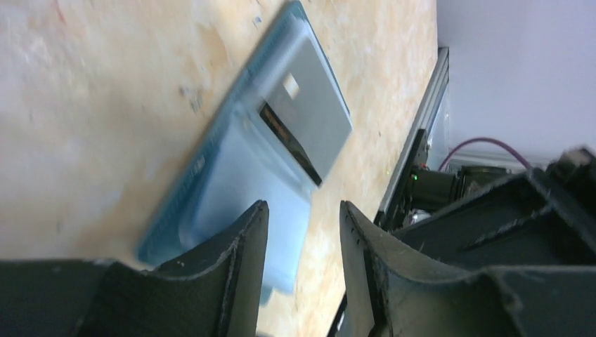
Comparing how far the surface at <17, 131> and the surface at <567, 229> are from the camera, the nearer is the surface at <17, 131>.
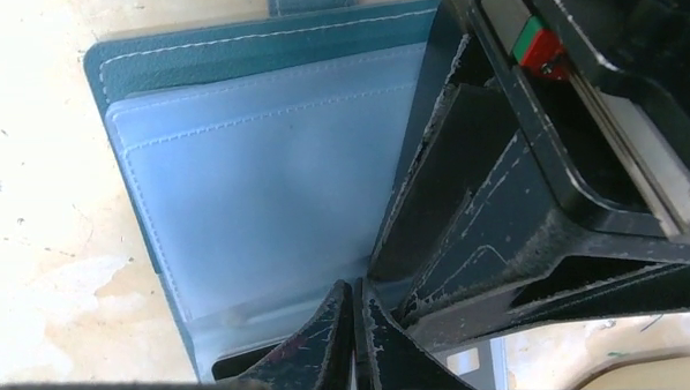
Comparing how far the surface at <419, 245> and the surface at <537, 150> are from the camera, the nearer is the surface at <537, 150>.
